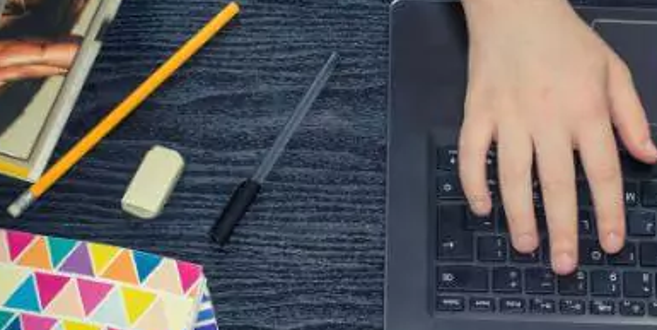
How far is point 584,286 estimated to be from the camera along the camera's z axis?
76 cm

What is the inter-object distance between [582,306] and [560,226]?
0.06 metres

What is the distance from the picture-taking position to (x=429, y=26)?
0.85 m

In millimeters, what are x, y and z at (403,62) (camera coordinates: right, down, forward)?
(56, -77, 839)

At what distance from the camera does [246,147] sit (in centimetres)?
85

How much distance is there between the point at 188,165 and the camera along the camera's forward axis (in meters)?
0.84

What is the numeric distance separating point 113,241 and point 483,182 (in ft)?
0.88

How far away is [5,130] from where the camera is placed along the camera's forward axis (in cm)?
83

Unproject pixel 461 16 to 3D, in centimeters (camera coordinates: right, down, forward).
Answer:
(10, -11, 86)

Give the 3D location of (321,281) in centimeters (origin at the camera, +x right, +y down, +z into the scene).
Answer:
(0, 8, 81)

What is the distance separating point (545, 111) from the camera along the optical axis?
2.63 feet

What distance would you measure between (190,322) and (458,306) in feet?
0.61

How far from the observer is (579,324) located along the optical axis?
75 cm

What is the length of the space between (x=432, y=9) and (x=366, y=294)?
0.74ft

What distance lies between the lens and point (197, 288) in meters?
0.79

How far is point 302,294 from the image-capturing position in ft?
2.65

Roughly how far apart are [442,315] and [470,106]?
15 cm

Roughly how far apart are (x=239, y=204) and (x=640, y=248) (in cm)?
29
